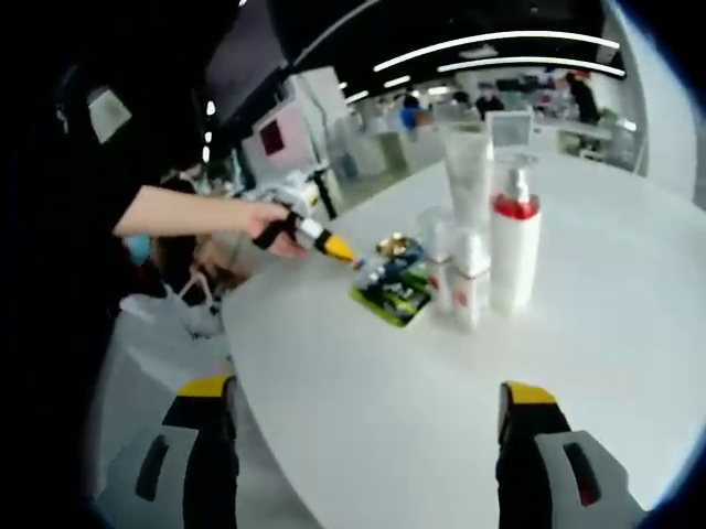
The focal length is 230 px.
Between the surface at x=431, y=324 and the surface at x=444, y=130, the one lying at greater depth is the surface at x=444, y=130.
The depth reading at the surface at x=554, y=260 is 10.0in.
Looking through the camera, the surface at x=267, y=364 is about 11.0in away.
